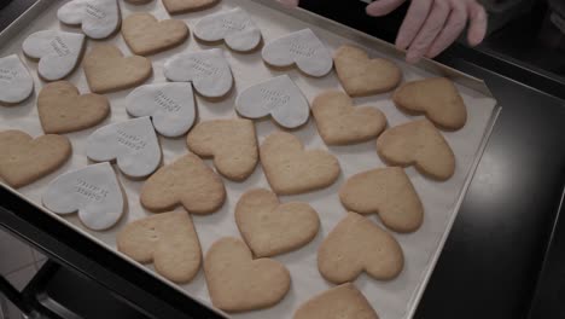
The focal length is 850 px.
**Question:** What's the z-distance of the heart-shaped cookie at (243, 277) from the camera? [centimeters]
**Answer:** 69.4cm.

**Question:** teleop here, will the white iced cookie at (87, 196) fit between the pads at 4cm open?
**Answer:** No.

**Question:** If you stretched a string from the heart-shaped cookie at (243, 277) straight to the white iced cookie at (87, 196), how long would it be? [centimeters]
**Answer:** 15.4cm.

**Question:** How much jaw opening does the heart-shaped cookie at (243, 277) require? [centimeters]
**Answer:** 7.0cm.

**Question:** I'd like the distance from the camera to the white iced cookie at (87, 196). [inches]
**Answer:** 28.8in.

